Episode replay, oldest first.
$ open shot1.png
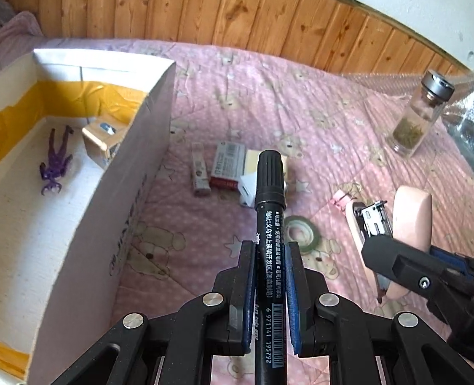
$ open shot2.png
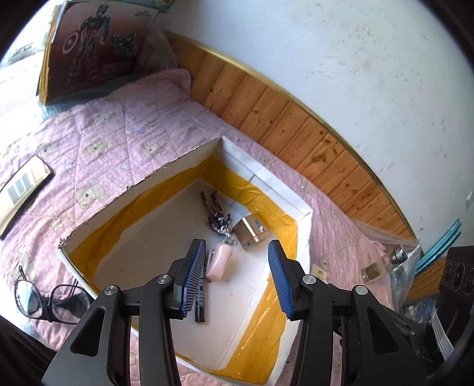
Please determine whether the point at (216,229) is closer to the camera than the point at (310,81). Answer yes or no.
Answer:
Yes.
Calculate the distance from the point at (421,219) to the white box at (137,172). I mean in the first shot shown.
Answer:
~208 millimetres.
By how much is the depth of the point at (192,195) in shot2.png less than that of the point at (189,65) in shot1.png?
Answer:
141 millimetres.
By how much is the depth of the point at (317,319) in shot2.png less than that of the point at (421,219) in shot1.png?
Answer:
53 millimetres.
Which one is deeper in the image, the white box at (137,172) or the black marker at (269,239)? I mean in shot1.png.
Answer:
The white box.
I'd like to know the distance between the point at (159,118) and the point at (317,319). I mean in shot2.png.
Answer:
~564 millimetres.
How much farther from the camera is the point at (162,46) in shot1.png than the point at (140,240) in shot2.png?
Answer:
292 millimetres.
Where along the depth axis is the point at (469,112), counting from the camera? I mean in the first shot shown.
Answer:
~604 millimetres.
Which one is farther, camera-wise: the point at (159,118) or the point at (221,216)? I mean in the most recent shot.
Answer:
The point at (159,118).
